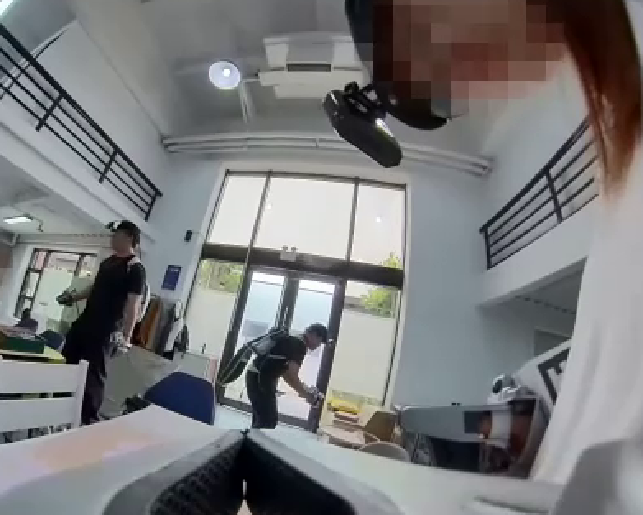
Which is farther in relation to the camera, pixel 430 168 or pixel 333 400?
pixel 430 168

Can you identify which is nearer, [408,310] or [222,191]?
[408,310]

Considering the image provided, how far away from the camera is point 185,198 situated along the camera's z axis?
4.499 meters

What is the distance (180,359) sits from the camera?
9.995 feet

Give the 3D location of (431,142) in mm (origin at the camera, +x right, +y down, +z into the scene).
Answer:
(2155, -2209, 4803)

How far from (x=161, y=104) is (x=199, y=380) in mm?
5502

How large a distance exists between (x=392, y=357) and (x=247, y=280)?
267.9 centimetres

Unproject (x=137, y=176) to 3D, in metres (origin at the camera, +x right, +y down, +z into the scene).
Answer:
(-3.288, -1.700, 3.825)

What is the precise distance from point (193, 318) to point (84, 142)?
340.9 centimetres

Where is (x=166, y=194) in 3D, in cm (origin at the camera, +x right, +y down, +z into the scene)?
(-309.2, -144.5, 453.1)

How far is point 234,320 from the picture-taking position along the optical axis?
379.7 centimetres

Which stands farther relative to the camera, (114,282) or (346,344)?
(346,344)

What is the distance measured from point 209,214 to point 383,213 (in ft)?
10.650

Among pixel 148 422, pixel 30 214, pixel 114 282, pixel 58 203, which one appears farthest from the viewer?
pixel 30 214

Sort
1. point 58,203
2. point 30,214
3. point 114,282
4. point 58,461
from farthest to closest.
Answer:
point 30,214 > point 58,203 > point 114,282 > point 58,461

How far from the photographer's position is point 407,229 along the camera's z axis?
446.3 centimetres

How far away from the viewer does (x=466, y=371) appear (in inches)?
138.38

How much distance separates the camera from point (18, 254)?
140.35 inches

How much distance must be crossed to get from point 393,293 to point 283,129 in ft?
11.872

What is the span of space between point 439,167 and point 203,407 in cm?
537.1

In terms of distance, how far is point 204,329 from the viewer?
3730 mm

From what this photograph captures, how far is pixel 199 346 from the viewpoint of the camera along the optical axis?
3597mm

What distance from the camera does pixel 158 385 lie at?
1065mm
